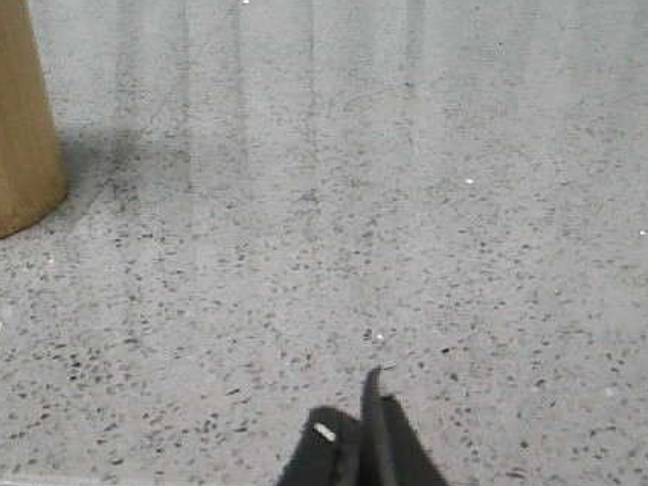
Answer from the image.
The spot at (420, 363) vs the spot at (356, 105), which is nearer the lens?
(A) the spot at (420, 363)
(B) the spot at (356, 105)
A

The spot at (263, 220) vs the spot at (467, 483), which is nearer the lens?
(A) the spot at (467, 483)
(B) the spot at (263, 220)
A

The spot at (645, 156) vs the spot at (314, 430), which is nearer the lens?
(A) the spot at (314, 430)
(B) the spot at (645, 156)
A

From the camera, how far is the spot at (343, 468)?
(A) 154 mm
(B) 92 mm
B

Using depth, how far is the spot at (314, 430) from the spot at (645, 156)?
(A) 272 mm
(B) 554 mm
A

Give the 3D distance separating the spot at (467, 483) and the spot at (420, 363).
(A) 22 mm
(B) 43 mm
B

